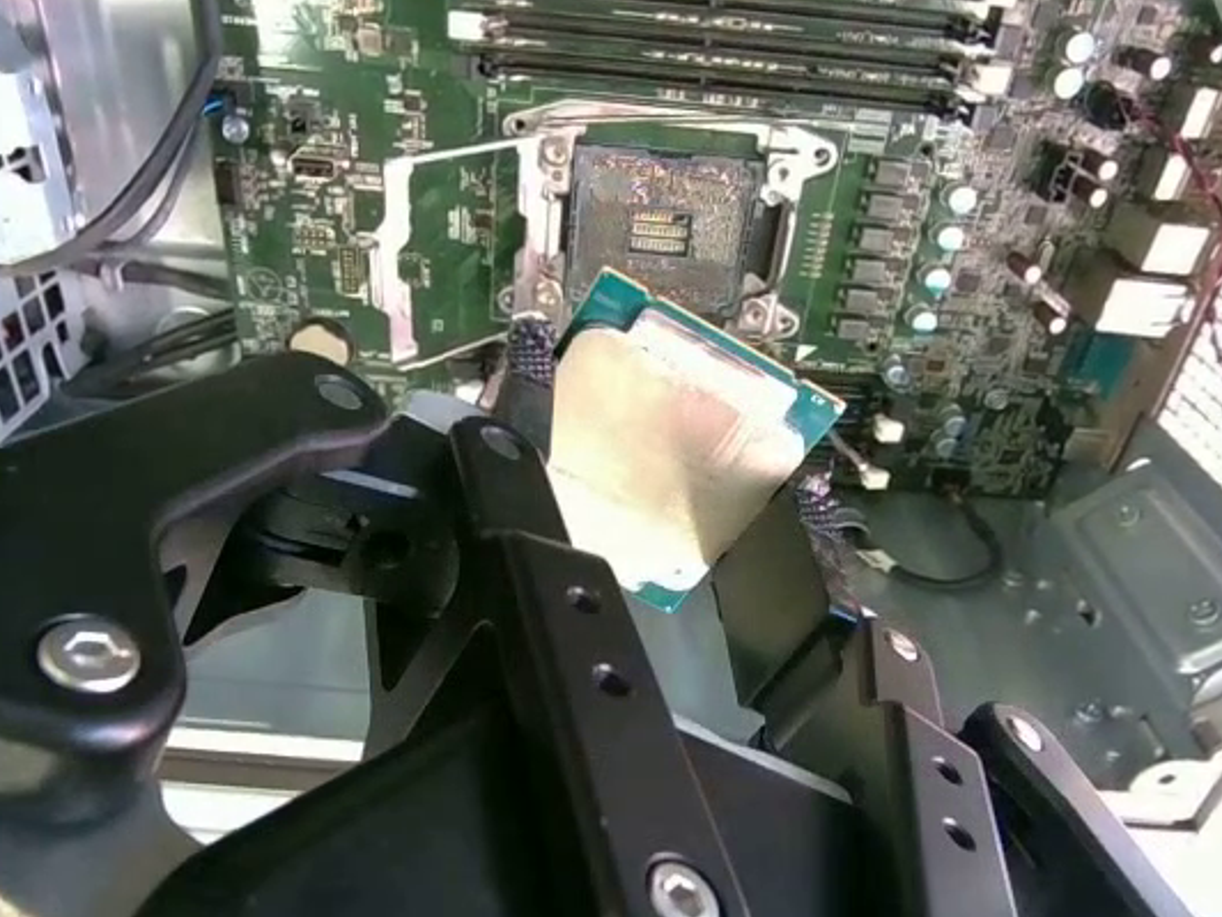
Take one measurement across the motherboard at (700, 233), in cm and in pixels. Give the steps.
Physical size ≈ 30.4 cm
Edge pixels: (226, 233), (1211, 233)
Size in the image = 1211 - 226 = 985 px
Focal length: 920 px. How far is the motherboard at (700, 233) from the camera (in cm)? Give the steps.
Distance from the camera = focal length * physical size / size in the image = 920 * 30.4 / 985 = 28.4 cm
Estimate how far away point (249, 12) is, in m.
0.26
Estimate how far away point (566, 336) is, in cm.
14.0
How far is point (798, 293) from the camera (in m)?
0.31
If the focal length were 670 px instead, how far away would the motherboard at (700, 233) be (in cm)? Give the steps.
Distance from the camera = focal length * physical size / size in the image = 670 * 30.4 / 985 = 20.7 cm
